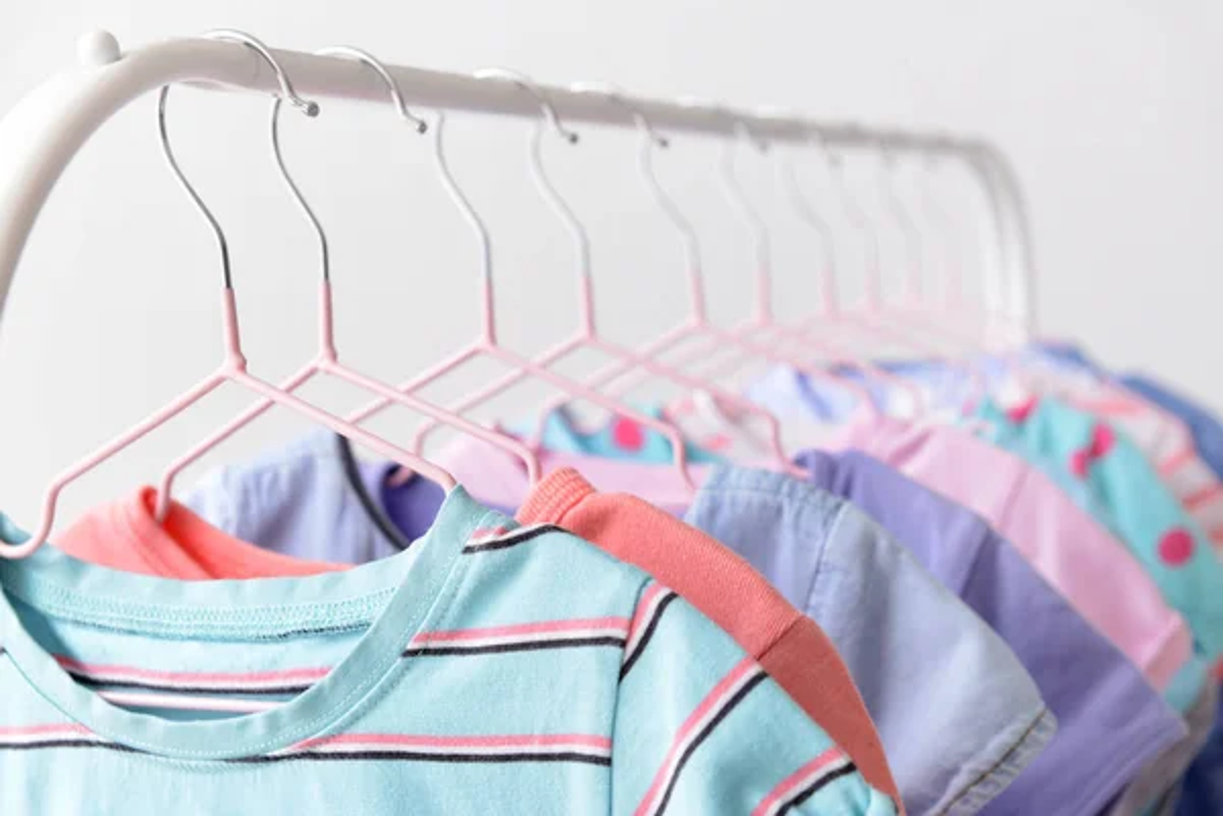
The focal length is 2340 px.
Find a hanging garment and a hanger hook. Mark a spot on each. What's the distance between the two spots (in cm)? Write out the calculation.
Hanging garment: at (571, 513), depth ~ 83.3 cm
Hanger hook: at (174, 160), depth ~ 90.4 cm
Offset in the image plane ~ 20.4 cm
Depth offset = 90.4 - 83.3 = 7.1 cm
Distance = sqrt(offset in the image plane**2 + depth offset**2) = sqrt(20.4**2 + 7.1**2) = 21.6 cm
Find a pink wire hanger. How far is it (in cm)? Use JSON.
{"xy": [329, 345], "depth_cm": 92.0}
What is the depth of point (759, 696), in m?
0.78
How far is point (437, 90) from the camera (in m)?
0.96
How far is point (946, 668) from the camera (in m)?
0.90
